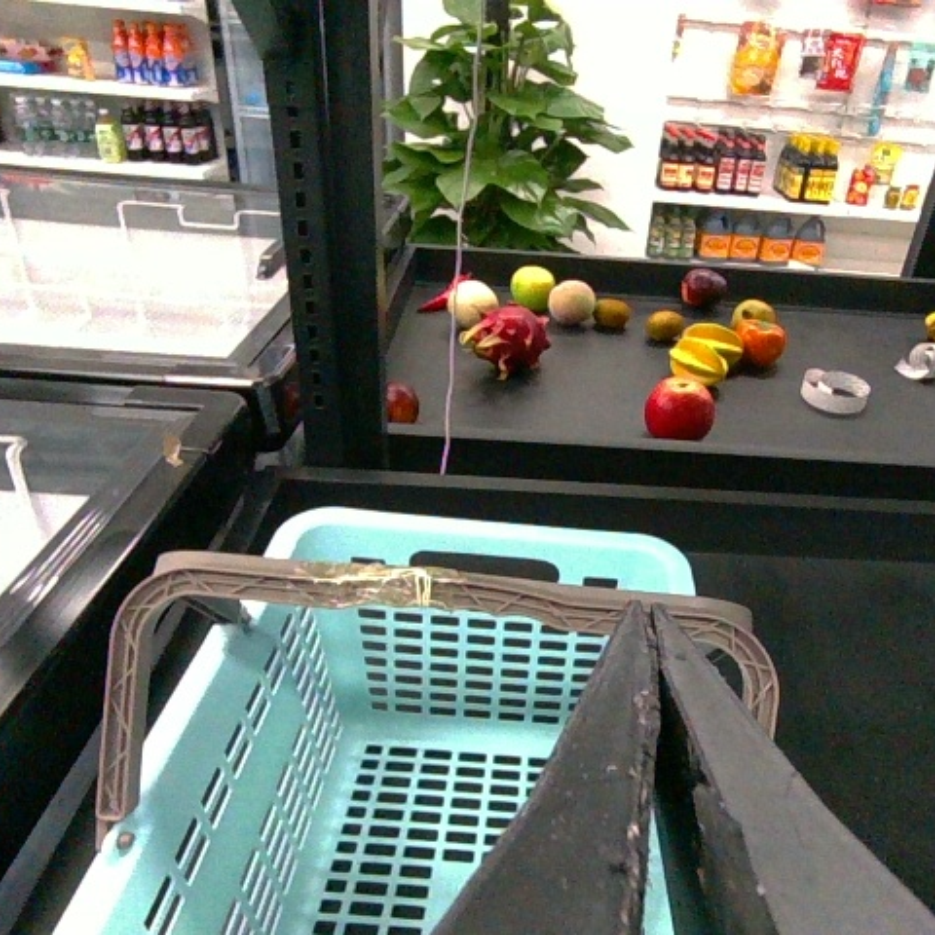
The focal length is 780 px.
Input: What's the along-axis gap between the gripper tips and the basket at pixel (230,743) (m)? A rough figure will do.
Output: 0.22 meters
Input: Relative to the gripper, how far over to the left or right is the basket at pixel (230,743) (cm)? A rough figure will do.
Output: Left by 19 centimeters
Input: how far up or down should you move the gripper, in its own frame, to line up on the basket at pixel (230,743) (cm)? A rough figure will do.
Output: Down by 27 centimeters
